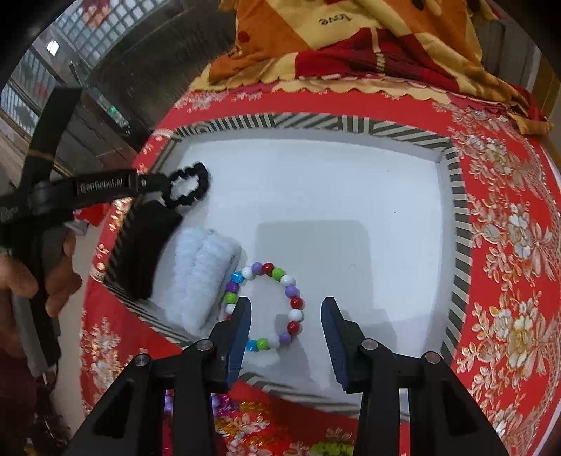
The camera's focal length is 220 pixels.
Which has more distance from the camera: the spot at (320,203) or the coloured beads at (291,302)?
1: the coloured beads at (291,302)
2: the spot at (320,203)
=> 2
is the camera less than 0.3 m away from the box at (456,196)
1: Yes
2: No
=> 1
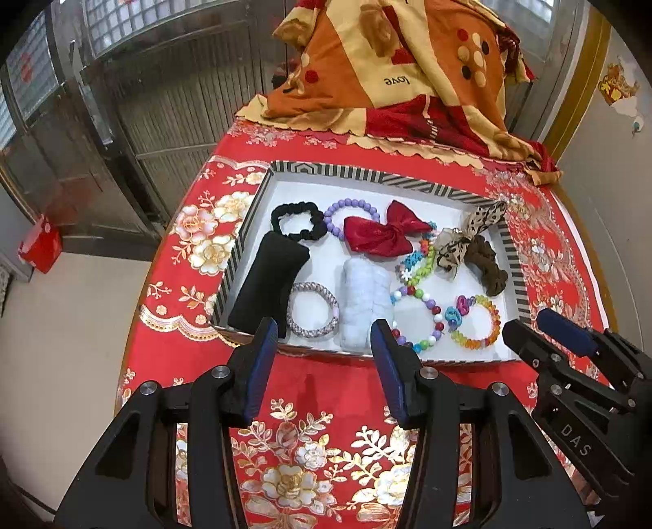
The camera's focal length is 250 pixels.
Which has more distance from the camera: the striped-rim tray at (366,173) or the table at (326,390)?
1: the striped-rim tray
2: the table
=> 1
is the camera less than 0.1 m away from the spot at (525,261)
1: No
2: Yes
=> 1
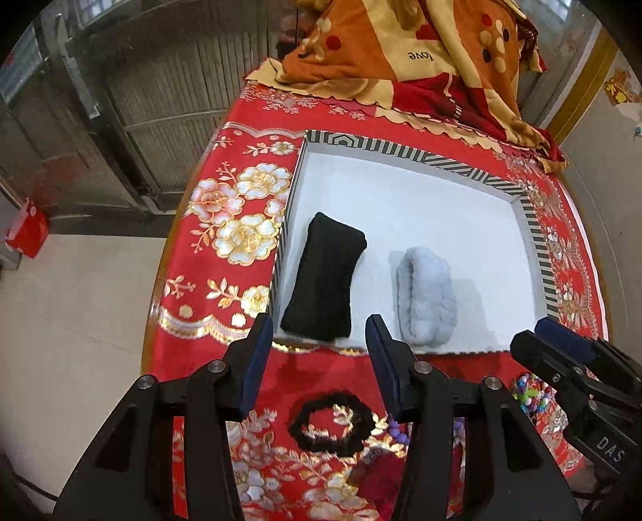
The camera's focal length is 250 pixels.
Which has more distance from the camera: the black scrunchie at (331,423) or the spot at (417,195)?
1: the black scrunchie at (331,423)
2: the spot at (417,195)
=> 2
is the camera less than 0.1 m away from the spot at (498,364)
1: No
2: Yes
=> 1
